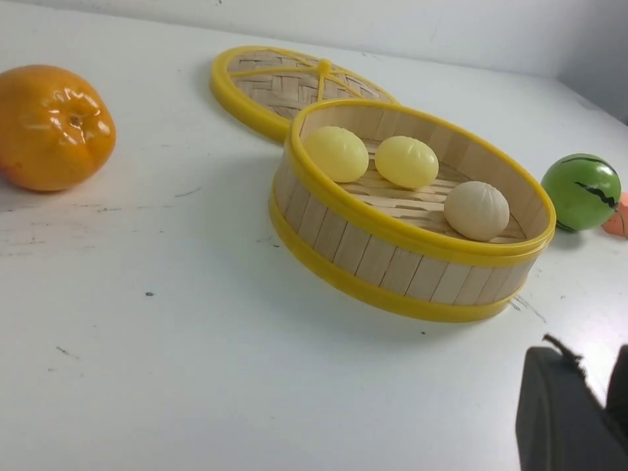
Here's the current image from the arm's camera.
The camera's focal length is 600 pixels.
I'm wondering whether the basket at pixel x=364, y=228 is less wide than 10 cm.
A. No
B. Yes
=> A. No
